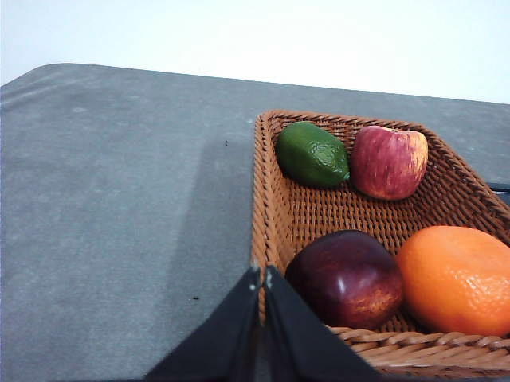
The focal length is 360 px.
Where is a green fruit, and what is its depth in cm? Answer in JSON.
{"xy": [312, 153], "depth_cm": 34.8}
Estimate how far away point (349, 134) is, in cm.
41.0
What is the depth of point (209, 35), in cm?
65.8
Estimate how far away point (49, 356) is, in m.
0.212
